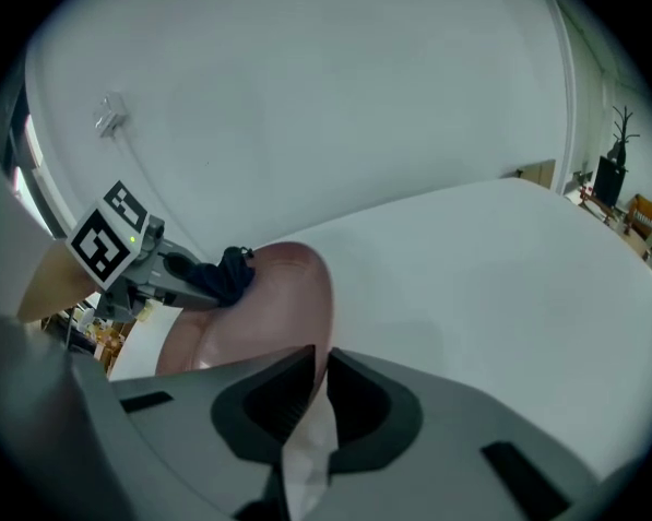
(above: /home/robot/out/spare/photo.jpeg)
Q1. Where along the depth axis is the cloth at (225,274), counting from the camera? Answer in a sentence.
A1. The camera is 19.9 cm from the cloth at (225,274).

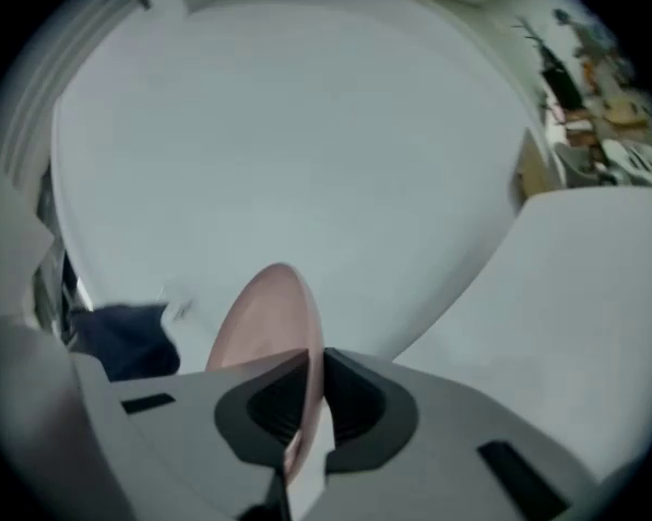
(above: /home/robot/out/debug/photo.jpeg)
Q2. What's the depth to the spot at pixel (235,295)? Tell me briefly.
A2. Looks like 36.6 cm.

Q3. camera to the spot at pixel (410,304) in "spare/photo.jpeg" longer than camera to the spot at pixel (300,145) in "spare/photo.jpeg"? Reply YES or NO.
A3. NO.

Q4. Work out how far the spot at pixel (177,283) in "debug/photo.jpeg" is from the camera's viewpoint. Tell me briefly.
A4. Approximately 34.6 cm.

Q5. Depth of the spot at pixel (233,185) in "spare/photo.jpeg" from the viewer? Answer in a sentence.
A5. The camera is 33.3 cm from the spot at pixel (233,185) in "spare/photo.jpeg".

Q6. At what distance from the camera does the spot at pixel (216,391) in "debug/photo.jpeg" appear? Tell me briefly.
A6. 5.1 cm from the camera.

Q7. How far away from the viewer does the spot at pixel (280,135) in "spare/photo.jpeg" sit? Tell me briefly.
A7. About 29.3 cm from the camera.

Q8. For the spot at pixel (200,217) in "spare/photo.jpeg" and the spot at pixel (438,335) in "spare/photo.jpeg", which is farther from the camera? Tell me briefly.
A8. Farther: the spot at pixel (200,217) in "spare/photo.jpeg"

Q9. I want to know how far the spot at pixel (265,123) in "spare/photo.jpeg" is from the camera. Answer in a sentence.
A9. The camera is 27.2 cm from the spot at pixel (265,123) in "spare/photo.jpeg".

